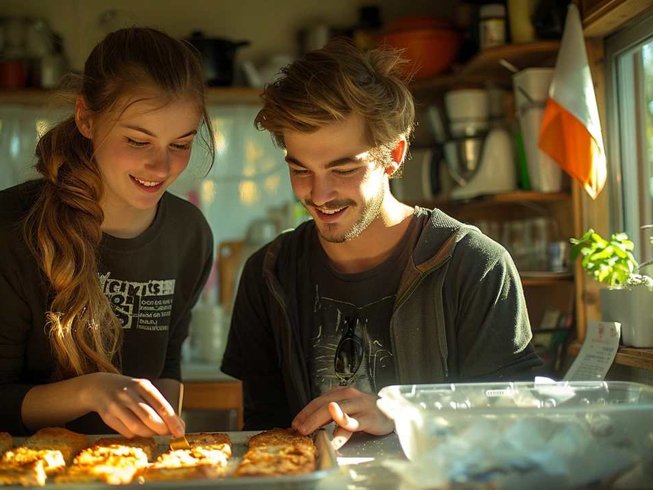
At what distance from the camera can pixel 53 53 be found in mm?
3064

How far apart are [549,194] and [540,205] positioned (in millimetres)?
346

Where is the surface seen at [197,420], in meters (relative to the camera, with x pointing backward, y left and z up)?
(-2.80, 0.53, -0.72)

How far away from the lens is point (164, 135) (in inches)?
51.9

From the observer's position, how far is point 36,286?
131cm

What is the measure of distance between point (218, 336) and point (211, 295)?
0.25 m

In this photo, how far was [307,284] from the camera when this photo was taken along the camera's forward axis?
1.51 metres

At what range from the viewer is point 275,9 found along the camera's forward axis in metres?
3.25

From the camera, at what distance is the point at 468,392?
39.3 inches

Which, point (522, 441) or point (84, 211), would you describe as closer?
point (522, 441)

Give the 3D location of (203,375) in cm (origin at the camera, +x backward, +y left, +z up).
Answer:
(-276, 50, -53)

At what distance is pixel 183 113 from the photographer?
1341mm

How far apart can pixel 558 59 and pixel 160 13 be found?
1897 mm

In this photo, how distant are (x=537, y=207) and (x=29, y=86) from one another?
2.25m

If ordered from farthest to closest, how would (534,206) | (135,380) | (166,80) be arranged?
(534,206) → (166,80) → (135,380)

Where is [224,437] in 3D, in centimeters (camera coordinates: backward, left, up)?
(-109, 16, -31)

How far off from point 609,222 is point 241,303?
4.38ft

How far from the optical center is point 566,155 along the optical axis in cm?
205

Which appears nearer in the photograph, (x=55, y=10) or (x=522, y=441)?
(x=522, y=441)

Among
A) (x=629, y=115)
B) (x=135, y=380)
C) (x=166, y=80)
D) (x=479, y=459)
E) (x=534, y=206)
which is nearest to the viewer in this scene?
(x=479, y=459)

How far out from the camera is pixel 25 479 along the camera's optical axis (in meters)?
0.84

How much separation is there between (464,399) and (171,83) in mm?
809

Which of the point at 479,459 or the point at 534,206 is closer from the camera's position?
the point at 479,459
